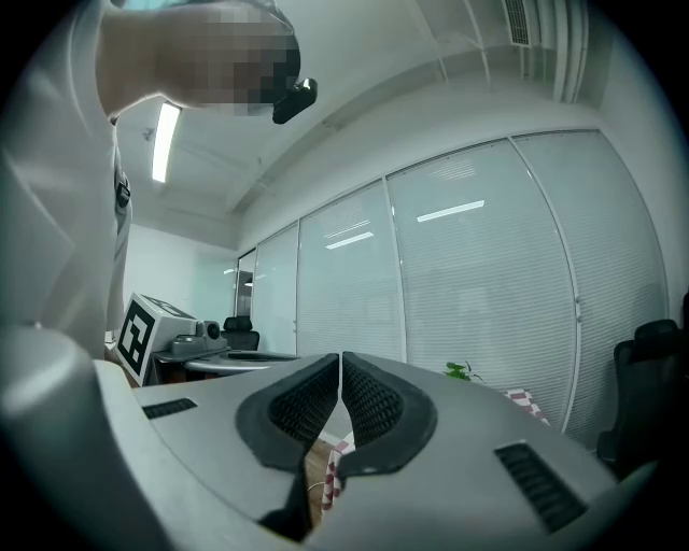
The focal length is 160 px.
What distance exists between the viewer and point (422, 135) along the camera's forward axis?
109.1 cm

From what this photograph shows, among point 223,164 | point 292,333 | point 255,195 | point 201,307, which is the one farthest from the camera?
point 255,195

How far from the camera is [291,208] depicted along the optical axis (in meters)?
1.990

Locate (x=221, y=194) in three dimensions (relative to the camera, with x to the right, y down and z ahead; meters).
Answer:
(-2.384, -1.505, 2.505)

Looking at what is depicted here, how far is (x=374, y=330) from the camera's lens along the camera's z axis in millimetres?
1112

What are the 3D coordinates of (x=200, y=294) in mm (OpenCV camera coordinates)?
(-2669, 409, 2411)

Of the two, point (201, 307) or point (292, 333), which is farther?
point (201, 307)

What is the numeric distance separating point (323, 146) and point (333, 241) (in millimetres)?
1455

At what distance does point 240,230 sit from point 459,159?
372.4cm

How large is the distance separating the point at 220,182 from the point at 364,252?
293.0 cm

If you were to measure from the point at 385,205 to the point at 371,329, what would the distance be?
96.5cm

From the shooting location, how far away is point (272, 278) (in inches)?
78.04

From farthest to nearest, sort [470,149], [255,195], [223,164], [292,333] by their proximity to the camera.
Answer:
[255,195]
[223,164]
[292,333]
[470,149]

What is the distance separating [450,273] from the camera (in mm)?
887

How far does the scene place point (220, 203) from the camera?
277.3cm

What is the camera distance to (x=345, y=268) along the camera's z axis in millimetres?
1350

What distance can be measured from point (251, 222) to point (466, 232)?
10.631 feet

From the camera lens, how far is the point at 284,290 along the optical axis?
1.788 metres

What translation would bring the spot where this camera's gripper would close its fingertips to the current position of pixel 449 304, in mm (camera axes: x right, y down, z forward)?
(630, 137, 758)

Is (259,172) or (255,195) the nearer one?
(259,172)

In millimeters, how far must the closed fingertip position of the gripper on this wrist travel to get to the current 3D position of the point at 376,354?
1122

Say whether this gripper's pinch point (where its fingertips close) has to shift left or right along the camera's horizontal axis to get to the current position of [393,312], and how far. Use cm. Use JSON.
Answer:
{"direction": "right", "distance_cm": 33.4}

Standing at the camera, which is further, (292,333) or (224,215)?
(224,215)

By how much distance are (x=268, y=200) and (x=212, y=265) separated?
5.517 feet

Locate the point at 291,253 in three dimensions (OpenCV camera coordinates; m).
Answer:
(-0.628, -0.220, 1.834)

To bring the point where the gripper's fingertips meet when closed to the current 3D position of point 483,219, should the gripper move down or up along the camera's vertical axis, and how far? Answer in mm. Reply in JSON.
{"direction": "up", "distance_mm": 382}

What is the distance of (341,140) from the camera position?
1663 millimetres
